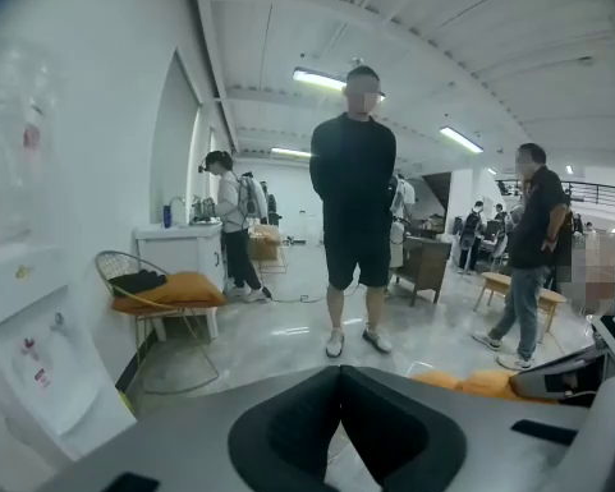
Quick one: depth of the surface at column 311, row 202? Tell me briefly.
Close to 6.08m.
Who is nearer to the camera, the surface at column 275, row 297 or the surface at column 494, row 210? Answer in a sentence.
The surface at column 275, row 297 is closer.
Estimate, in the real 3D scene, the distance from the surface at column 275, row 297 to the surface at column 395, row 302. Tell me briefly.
~1.43m
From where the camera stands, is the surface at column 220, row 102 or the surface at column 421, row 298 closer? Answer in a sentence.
That's the surface at column 421, row 298.
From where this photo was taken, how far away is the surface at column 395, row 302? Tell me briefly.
Roughly 2.07m from the viewpoint.
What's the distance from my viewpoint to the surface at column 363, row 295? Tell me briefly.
Roughly 2.27m from the viewpoint.
